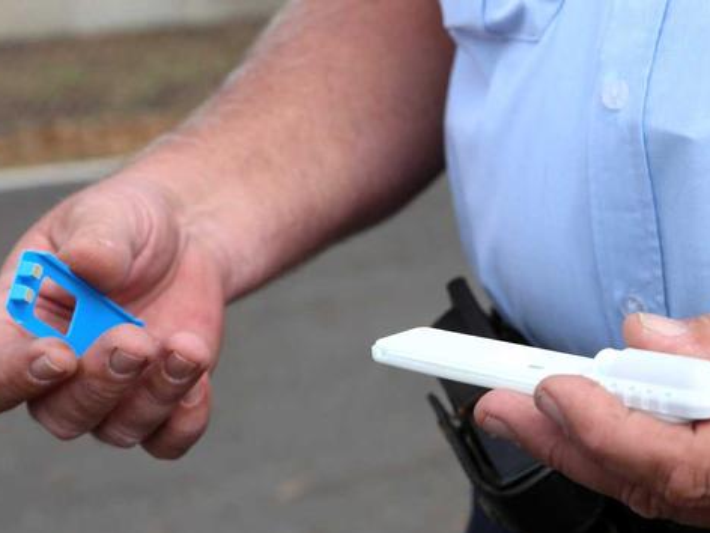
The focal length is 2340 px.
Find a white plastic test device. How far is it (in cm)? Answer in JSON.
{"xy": [606, 368], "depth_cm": 75.0}
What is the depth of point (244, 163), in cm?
105.7
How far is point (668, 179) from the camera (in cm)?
87.8
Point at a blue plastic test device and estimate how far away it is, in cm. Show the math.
Location: (84, 309)
Edges: (15, 276), (142, 325)
Size in pixels = √((142 - 15)² + (325 - 276)²) = 136 px
Physical size ≈ 5.3 cm
Distance from the camera = focal length · physical size / size in pixels = 2340 · 5.3 / 136 = 91.2 cm
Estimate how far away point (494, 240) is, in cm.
97.4
